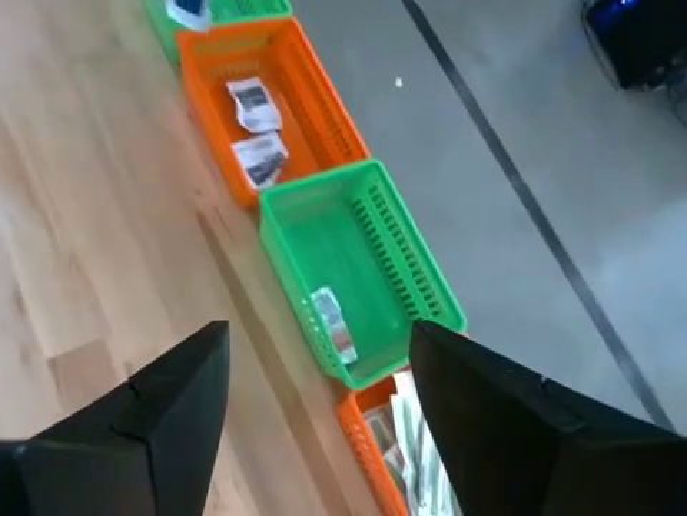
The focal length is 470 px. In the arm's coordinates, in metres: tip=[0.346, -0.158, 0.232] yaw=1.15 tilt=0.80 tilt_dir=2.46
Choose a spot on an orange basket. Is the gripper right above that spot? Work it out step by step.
Orange basket: pixel (256, 49)
Going straight down, the gripper lands at: (206, 417)
Offset right in the picture ≈ 0.017 m
Offset up in the picture ≈ 0.308 m
Picture right, in the arm's axes = (cos(yaw), sin(yaw)) = (cos(1.15), sin(1.15)) = (0.408, 0.913)
Picture up, in the arm's axes = (-sin(yaw), cos(yaw)) = (-0.913, 0.408)
Move = offset right × picture right + offset up × picture up = 0.017 × (0.408, 0.913) + 0.308 × (-0.913, 0.408) = (-0.274, 0.141) m
New position = tip + move = (0.346, -0.158) + (-0.274, 0.141) = (0.072, -0.017) m
Length of the move = √((-0.274)² + 0.141²) = 0.308 m
Lined up (within 0.02 m)? 0.308 ≥ 0.02, so no
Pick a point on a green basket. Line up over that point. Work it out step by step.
Green basket: pixel (342, 242)
Going straight down, the gripper lands at: (206, 417)
Offset right in the picture ≈ 0.106 m
Offset up in the picture ≈ 0.146 m
Picture right, in the arm's axes = (cos(yaw), sin(yaw)) = (cos(1.15), sin(1.15)) = (0.408, 0.913)
Picture up, in the arm's axes = (-sin(yaw), cos(yaw)) = (-0.913, 0.408)
Move = offset right × picture right + offset up × picture up = 0.106 × (0.408, 0.913) + 0.146 × (-0.913, 0.408) = (-0.090, 0.156) m
New position = tip + move = (0.346, -0.158) + (-0.090, 0.156) = (0.256, -0.002) m
Length of the move = √((-0.090)² + 0.156²) = 0.180 m
Lined up to begin with (within 0.02 m)? 0.180 ≥ 0.02, so no
